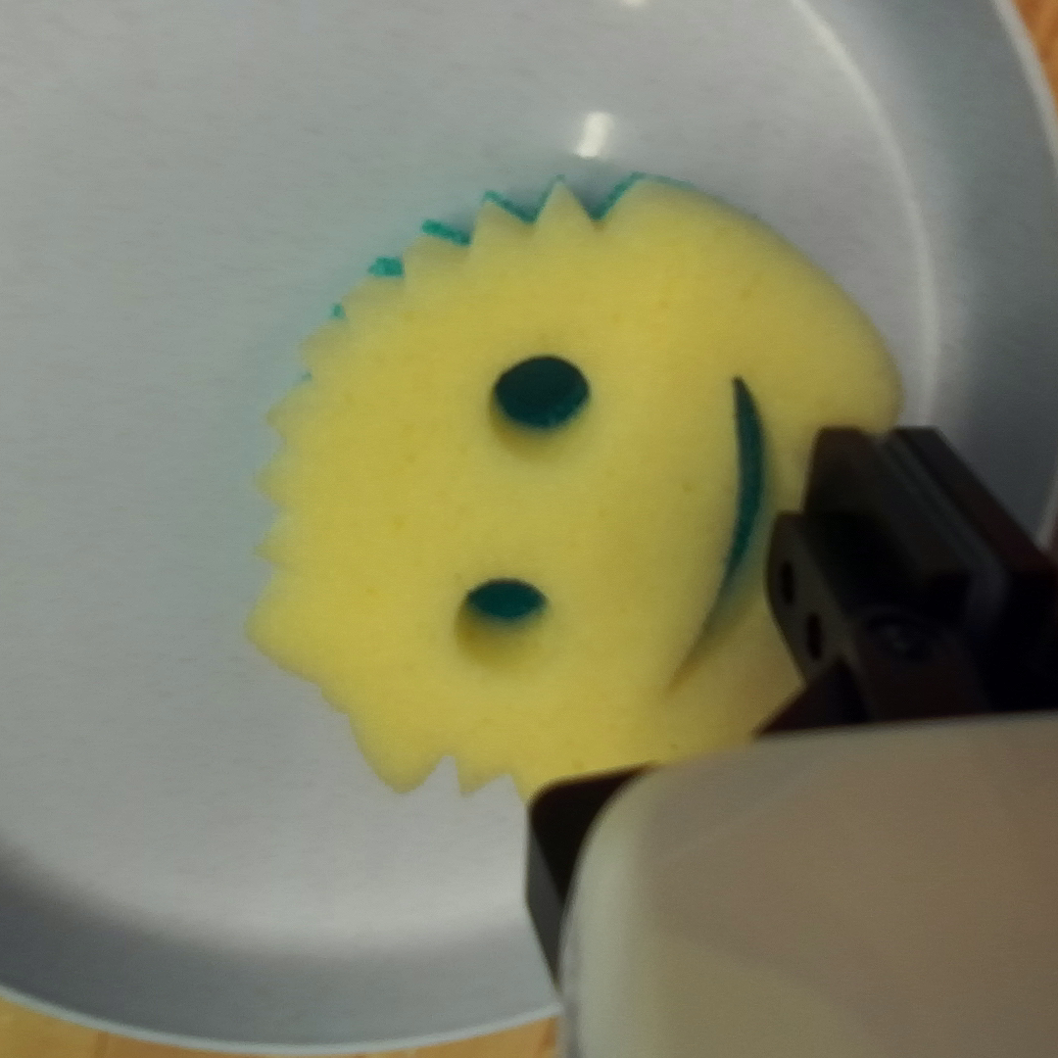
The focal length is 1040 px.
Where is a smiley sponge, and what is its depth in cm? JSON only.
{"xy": [584, 372], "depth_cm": 15.7}
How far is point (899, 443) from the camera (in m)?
0.143
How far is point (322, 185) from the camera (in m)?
0.176
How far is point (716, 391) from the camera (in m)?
0.157
